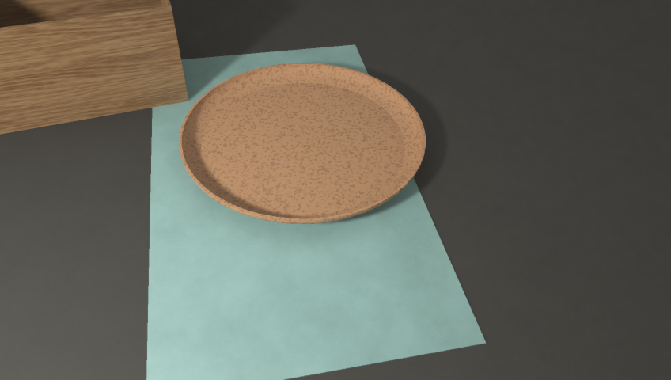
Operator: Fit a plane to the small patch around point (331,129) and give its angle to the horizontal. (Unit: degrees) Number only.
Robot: 0
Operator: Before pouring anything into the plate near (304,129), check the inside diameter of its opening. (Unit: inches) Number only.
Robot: 10
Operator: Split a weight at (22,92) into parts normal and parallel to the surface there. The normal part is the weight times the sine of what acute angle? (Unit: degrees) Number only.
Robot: 0
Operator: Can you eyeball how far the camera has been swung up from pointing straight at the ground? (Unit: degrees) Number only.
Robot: 45
